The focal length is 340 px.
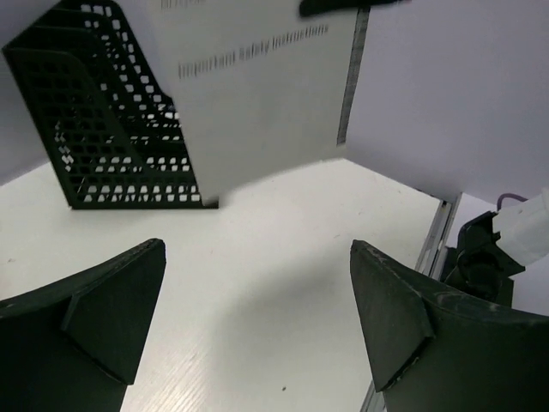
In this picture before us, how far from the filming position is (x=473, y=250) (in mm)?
448

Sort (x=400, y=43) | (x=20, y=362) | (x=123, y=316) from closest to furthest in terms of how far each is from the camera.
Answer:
1. (x=20, y=362)
2. (x=123, y=316)
3. (x=400, y=43)

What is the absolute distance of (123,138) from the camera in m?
0.498

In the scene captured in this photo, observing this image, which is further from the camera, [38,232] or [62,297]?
[38,232]

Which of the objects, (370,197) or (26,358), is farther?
(370,197)

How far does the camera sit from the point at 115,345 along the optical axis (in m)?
0.104

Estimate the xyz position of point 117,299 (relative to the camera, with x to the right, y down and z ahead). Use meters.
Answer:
(-0.047, 0.028, 0.105)

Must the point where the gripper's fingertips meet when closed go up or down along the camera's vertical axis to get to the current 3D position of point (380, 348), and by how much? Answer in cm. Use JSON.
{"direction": "down", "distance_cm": 2.9}

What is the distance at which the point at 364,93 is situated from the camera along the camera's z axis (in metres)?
0.726

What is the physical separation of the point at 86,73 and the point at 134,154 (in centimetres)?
13.4

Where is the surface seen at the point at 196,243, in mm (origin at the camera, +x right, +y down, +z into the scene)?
(-121, 57, 568)

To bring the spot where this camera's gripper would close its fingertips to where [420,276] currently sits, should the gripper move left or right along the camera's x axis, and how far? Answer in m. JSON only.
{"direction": "right", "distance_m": 0.051}

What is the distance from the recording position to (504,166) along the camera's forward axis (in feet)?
2.176

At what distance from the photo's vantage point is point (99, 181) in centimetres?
55.3

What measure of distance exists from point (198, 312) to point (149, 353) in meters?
0.080

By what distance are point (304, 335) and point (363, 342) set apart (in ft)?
0.275

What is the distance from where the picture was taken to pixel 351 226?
2.086ft

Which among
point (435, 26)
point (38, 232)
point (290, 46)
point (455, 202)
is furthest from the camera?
point (455, 202)

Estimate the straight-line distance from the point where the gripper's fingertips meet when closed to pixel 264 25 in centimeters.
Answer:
19.5

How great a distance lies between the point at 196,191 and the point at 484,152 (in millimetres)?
570

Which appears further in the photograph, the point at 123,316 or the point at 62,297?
the point at 123,316

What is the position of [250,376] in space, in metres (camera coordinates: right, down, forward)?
(-0.023, 0.212, 0.426)

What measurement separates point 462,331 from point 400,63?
0.707 m

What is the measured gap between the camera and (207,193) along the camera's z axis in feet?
1.188

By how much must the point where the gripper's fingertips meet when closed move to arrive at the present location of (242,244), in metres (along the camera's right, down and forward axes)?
(-0.039, 0.043, 0.428)

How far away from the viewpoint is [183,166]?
23.42 inches

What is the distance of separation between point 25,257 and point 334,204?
53.8 cm
